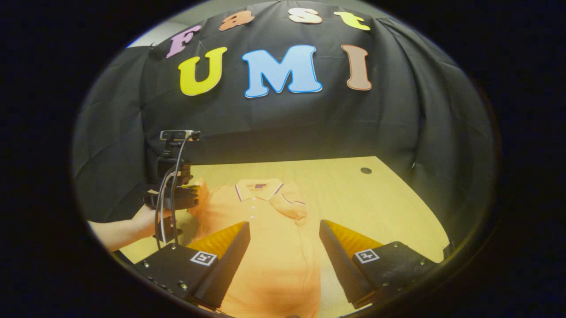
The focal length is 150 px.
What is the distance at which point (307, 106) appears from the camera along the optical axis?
57.7cm

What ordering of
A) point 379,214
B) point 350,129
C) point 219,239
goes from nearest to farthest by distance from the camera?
point 219,239
point 379,214
point 350,129

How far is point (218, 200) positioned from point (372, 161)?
0.70 m

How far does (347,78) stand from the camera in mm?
493

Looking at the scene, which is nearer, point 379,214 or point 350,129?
point 379,214

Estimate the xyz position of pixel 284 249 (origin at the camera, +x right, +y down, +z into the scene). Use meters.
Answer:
(0.004, 0.223, 0.266)

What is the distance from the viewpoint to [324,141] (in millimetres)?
654

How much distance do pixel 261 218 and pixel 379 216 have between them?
340 millimetres

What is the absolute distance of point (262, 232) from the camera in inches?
12.38

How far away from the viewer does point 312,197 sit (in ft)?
1.43

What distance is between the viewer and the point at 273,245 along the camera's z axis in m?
0.28

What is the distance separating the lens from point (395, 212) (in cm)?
30.2

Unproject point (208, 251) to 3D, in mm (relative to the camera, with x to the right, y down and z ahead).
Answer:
(-58, 78, 77)

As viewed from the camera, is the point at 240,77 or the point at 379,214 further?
the point at 240,77

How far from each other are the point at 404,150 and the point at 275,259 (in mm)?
886

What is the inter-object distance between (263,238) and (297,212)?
0.370 ft

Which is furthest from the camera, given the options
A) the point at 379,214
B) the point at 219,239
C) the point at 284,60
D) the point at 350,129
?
the point at 350,129

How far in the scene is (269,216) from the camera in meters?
0.37

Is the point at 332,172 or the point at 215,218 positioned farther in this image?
the point at 332,172

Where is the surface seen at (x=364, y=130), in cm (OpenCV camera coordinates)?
(40.7, -18.3, 61.1)

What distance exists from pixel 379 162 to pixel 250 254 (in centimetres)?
69.4

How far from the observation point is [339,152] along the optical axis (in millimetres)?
676

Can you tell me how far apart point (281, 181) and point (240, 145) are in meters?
0.30
